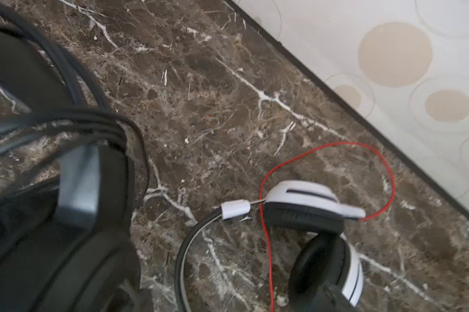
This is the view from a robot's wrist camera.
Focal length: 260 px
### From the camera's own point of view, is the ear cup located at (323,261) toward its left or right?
right

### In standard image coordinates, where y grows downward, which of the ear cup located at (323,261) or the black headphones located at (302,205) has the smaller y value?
the black headphones

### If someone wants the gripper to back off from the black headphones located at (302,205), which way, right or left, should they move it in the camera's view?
left

